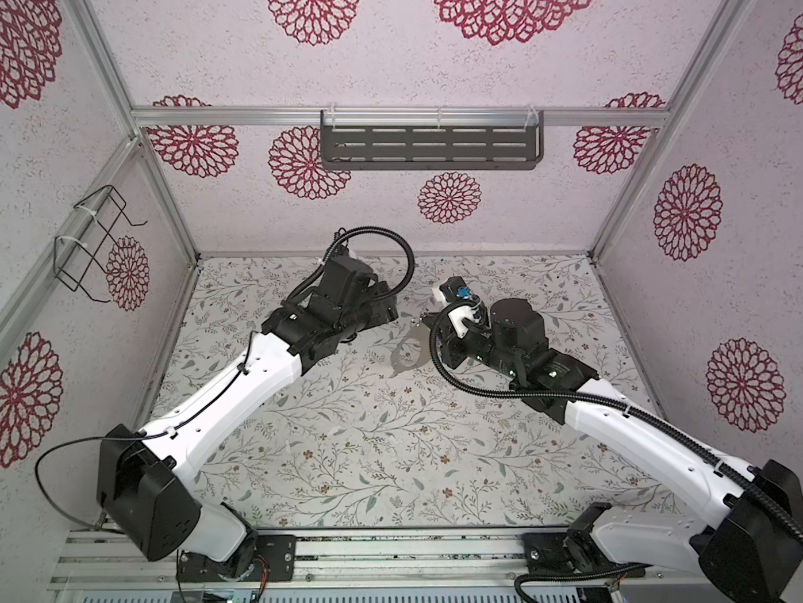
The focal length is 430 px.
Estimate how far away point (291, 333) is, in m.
0.538
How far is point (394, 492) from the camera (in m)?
0.832
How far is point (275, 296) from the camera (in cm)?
114.7
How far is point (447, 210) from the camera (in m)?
1.188
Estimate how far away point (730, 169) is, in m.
0.819
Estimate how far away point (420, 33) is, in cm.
83.3
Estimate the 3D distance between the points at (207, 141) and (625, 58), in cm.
92.5
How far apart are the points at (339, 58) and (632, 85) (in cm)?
62.6
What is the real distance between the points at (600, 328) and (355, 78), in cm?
83.6
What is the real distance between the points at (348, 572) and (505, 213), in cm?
93.4
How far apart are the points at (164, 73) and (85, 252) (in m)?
0.409
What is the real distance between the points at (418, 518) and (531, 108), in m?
0.874
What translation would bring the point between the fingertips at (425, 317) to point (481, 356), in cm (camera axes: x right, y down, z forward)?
7.3, 5.4, -11.3
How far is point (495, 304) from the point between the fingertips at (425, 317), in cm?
18.6
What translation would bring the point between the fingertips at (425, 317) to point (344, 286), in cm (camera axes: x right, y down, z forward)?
-12.9, -5.1, -19.5
